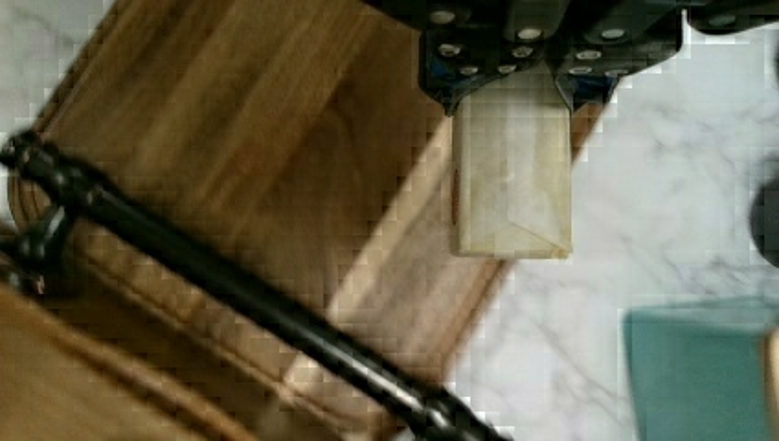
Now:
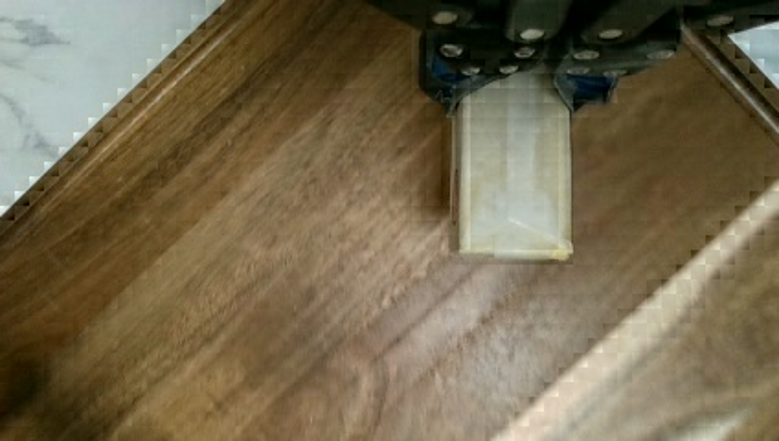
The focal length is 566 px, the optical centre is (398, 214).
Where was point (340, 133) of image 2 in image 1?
out of view
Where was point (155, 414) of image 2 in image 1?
[203, 192]
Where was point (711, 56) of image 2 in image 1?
out of view
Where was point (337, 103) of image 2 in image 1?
out of view
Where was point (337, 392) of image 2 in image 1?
[324, 143]
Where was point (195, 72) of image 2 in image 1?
out of view
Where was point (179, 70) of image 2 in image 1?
out of view
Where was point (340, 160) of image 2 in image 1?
out of view
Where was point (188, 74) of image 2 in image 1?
out of view
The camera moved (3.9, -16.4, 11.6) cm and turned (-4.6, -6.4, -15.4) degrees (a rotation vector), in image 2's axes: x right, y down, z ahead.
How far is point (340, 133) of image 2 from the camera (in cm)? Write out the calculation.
In image 1: out of view, so can't triangulate
Estimated depth ≈ 26.2 cm
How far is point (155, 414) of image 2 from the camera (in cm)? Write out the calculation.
In image 1: (203, 192)
Lens distortion: small
Corrected for the turn = (203, 192) rotated by (4.6, 6.4, 15.4) degrees = (288, 106)
Shift in y = 106 - 414 = -308 px
Pixels from centre = 106 - 214 = -108 px
Depth = (focal length · move down - pixels from centre · move ahead) / shift = (566 · (-16.4) - (-108) · 11.6) / (-308) = (-9282.4 - (-1252.8)) / (-308) = -8029.6 / (-308) = 26.1 cm
